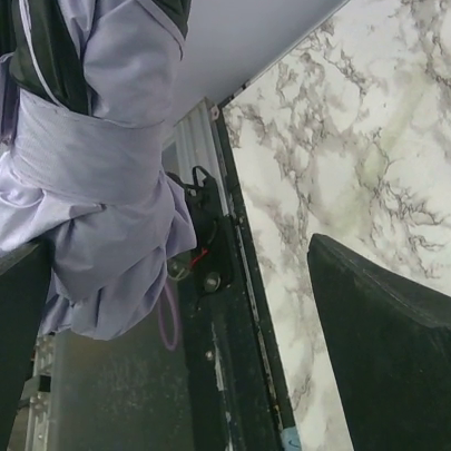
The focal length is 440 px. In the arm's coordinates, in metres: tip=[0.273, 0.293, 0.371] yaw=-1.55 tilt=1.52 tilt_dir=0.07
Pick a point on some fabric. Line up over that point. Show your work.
Fabric: at (78, 180)
Where the gripper would land: (178, 243)
Gap right in the image: about -0.005 m
Gap up in the image: about 0.009 m
Image right, in the arm's axes = (cos(yaw), sin(yaw)) = (cos(-1.55), sin(-1.55)) = (0.021, -1.000)
Image up, in the arm's axes = (-sin(yaw), cos(yaw)) = (1.000, 0.021)
Move = gap right * image right + gap up * image up = -0.005 * (0.021, -1.000) + 0.009 * (1.000, 0.021) = (0.009, 0.005) m
New position = tip + move = (0.273, 0.293) + (0.009, 0.005) = (0.282, 0.298) m
Length of the move = sqrt(0.009^2 + 0.005^2) = 0.010 m
Lined up to begin with (within 0.02 m)? 0.010 < 0.02, so yes
